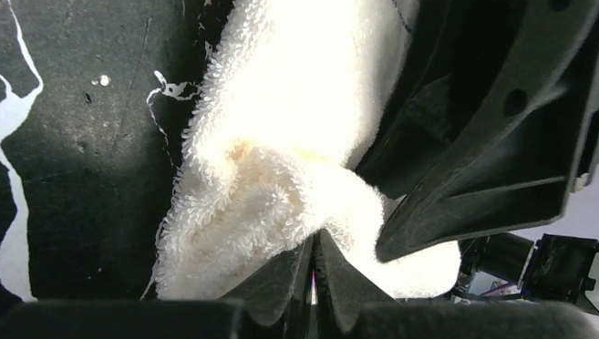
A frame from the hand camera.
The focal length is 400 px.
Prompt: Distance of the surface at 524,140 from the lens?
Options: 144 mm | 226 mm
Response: 144 mm

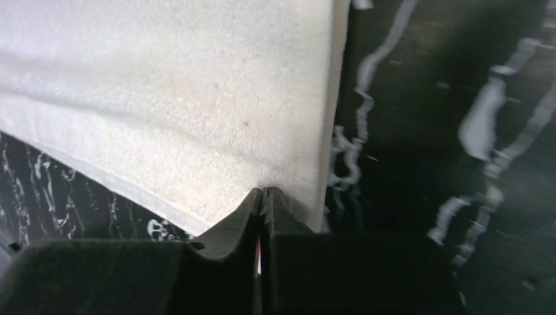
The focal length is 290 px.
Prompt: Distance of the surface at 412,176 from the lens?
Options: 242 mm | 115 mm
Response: 115 mm

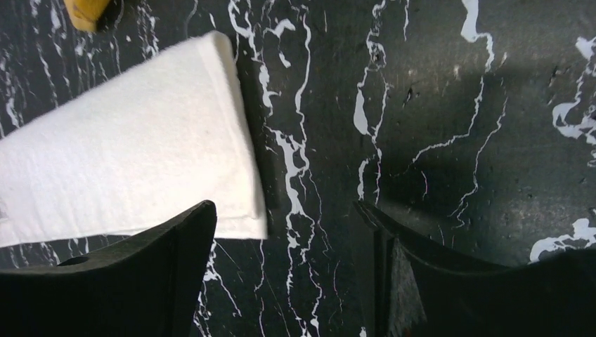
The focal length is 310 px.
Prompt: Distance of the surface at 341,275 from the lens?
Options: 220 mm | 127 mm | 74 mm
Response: 220 mm

